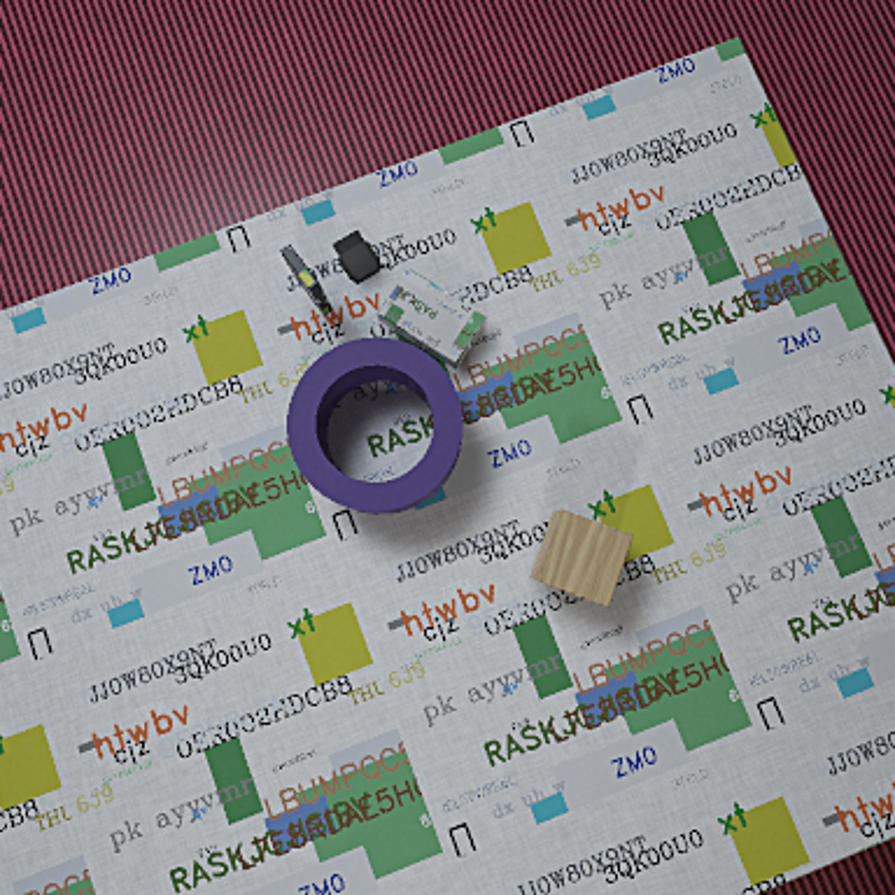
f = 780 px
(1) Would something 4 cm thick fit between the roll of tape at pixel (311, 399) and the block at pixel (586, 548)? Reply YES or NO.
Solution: YES
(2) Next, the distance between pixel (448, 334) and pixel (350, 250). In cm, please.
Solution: 10 cm
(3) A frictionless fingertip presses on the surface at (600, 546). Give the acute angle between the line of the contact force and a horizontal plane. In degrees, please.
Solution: 90 deg
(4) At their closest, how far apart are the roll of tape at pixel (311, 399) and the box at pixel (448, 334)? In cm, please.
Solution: 1 cm
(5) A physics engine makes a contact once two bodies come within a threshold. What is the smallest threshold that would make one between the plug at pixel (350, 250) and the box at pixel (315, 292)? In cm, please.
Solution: 2 cm
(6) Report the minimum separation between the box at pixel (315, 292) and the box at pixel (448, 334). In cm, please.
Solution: 3 cm
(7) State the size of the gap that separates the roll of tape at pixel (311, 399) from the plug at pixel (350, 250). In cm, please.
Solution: 5 cm
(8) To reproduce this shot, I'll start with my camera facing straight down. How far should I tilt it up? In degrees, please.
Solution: 7 deg
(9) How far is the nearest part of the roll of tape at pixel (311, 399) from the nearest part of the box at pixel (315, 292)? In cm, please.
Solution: 4 cm
